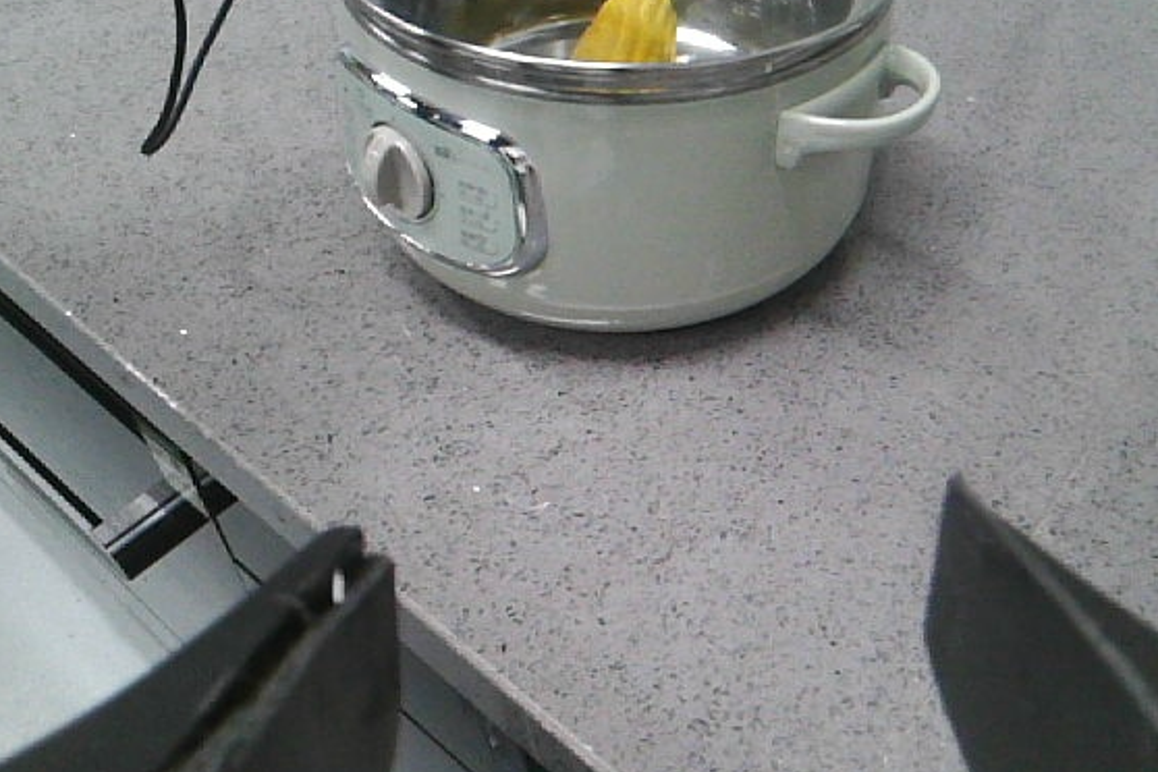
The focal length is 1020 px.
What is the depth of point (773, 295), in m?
0.483
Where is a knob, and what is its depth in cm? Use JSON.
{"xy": [397, 175], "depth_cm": 40.1}
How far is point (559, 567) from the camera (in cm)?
37.7
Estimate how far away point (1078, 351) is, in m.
0.461
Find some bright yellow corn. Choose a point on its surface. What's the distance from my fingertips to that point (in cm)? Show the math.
Where the fingertips would meet: at (663, 592), depth ≈ 11.7 cm
Bright yellow corn: at (631, 30), depth ≈ 48.8 cm
Ahead = object depth − fingertip depth = 48.8 − 11.7 = 37.1 cm
Right of the fingertips ≈ -0.6 cm
Down from the fingertips ≈ -16.6 cm
Total distance = √(ahead² + right² + down²) = √(37.1² + (-0.6)² + (-16.6)²) = 40.6 cm
